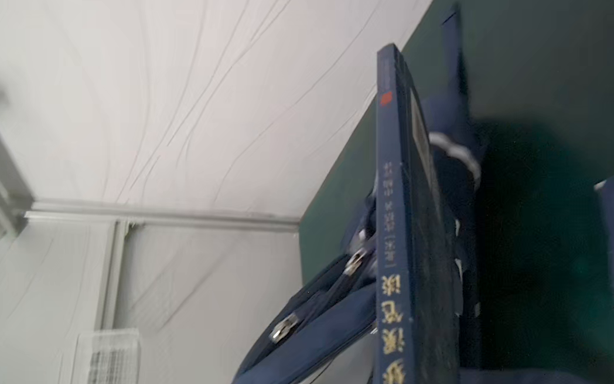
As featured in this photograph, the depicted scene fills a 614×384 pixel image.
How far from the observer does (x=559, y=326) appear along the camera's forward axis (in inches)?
10.88

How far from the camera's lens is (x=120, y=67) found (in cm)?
62.3

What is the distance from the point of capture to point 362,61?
2.022 ft

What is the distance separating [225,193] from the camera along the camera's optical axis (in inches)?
36.64

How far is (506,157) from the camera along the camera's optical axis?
354 mm

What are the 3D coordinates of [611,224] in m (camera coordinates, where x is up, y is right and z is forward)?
(-0.020, 0.205, 0.229)

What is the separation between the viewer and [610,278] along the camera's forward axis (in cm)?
24.0

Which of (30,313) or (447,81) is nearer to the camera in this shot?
(447,81)

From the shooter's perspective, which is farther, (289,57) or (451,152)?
(289,57)

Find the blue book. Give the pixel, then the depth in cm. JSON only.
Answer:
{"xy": [394, 275], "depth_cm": 9.2}

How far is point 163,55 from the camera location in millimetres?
604

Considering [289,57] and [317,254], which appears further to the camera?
[317,254]

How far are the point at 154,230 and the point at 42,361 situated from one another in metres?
0.297

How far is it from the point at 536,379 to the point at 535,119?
0.681 feet

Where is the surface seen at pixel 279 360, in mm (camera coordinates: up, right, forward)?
(-106, -16, 267)

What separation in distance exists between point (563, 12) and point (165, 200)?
2.729ft

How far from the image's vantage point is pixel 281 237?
104.6 centimetres

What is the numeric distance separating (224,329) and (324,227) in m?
0.313
